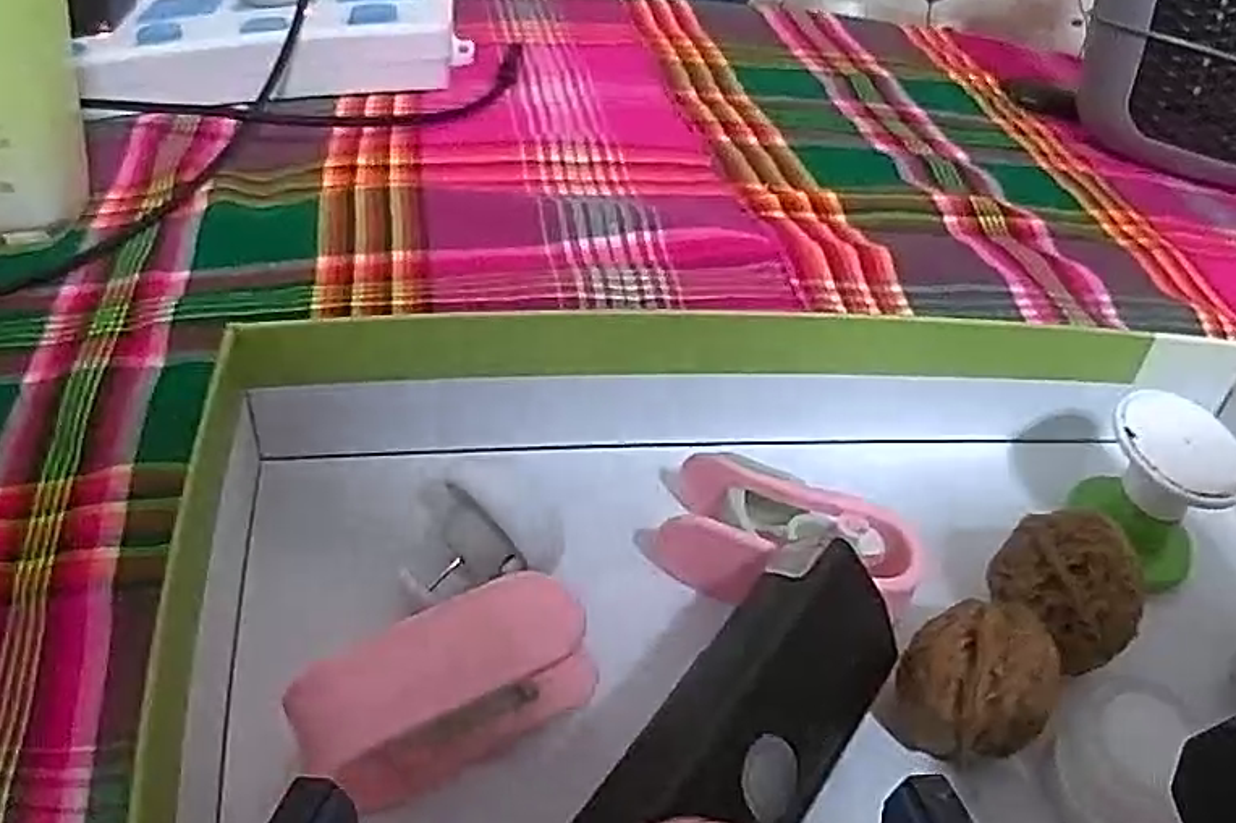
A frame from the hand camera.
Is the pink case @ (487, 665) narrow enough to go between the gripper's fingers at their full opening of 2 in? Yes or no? yes
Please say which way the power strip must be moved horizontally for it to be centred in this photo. right
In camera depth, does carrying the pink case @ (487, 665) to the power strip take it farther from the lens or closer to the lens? farther
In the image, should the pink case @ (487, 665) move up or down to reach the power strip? up
